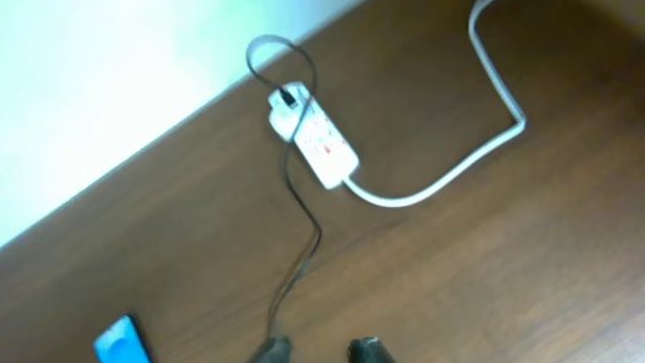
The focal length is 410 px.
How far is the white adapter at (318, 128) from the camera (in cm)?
64.6
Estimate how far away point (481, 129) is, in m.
0.585
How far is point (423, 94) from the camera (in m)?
0.638
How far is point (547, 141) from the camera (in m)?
0.549
